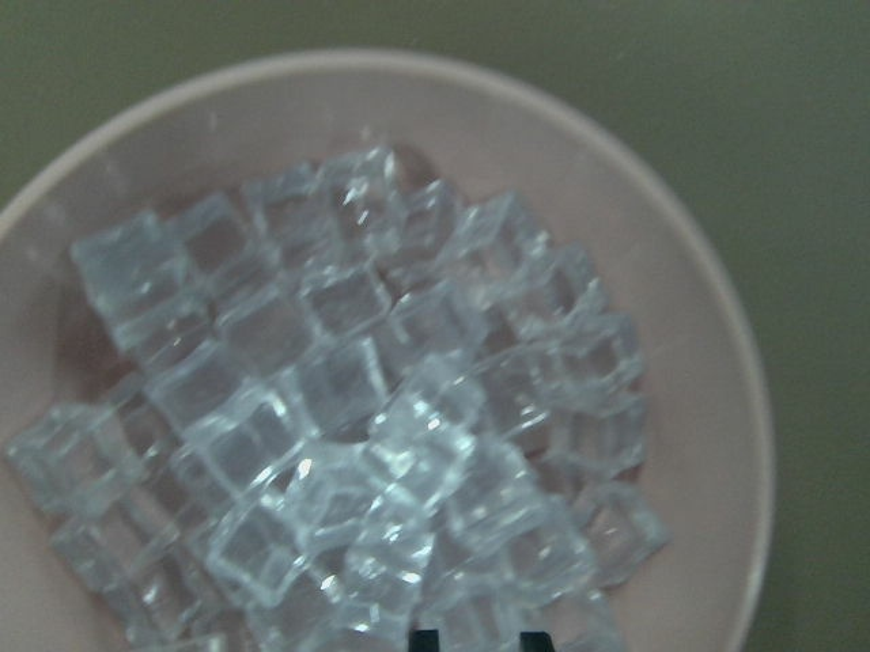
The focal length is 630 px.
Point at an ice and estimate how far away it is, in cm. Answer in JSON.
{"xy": [76, 462], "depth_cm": 16.2}
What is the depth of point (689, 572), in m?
0.171
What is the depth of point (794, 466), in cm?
25.7
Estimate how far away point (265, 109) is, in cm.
14.1
